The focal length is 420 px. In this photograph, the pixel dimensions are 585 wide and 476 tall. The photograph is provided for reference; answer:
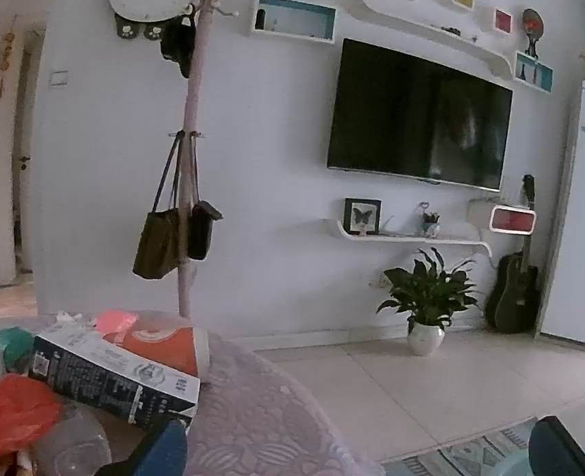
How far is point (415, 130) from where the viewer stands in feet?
6.544

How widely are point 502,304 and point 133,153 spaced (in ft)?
7.255

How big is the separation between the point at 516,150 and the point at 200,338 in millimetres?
2471

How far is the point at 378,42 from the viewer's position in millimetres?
1879

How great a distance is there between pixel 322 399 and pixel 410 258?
37.20 inches

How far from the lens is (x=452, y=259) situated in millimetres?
2272

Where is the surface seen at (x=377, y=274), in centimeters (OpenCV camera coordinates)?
(43.9, 18.7, 214.8)

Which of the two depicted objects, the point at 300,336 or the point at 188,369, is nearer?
the point at 188,369

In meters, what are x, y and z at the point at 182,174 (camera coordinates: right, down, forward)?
(-0.417, -0.248, 1.555)

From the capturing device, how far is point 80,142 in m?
1.613

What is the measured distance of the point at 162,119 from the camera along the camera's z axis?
1.690 meters

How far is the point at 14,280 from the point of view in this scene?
290.0 centimetres

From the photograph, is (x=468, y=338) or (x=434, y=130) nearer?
(x=434, y=130)

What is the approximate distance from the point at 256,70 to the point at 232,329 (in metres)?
1.186

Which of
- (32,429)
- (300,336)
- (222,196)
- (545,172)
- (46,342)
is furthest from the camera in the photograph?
(545,172)

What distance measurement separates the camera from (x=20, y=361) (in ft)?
1.079

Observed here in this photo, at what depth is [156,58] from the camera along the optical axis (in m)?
1.631

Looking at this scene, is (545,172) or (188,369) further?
(545,172)

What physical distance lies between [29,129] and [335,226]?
2682 mm

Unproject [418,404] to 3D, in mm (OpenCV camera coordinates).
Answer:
(510, 678, 1577)

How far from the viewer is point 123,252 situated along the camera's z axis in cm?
174.3

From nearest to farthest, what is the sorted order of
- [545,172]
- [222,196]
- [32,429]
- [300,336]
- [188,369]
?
[32,429] < [188,369] < [222,196] < [300,336] < [545,172]

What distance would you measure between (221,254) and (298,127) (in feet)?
2.164
